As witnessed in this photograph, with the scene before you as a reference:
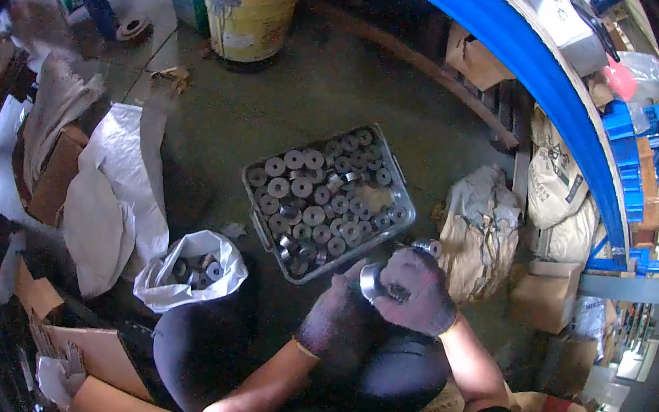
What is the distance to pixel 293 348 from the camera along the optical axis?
29.7 centimetres

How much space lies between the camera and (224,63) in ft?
2.083

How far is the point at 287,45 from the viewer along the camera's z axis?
661mm

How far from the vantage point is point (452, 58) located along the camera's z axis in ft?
2.167

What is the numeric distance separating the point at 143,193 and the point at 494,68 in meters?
1.114

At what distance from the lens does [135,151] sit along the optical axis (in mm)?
532

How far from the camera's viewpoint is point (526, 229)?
993 millimetres

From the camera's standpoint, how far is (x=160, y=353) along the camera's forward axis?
225mm

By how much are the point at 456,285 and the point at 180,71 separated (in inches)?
45.88

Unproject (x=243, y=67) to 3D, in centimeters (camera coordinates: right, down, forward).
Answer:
(-25.9, -42.1, 64.2)

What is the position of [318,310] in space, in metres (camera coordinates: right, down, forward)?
(-0.014, 0.137, 0.308)

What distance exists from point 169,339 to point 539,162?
1.342 m

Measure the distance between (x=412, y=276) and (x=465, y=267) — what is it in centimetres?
59.7

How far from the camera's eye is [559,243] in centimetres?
89.7

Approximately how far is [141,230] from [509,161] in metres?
1.388

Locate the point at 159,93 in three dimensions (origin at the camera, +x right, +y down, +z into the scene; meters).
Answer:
(-0.534, -0.356, 0.590)

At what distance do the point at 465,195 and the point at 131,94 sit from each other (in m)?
1.197

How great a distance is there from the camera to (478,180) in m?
0.819
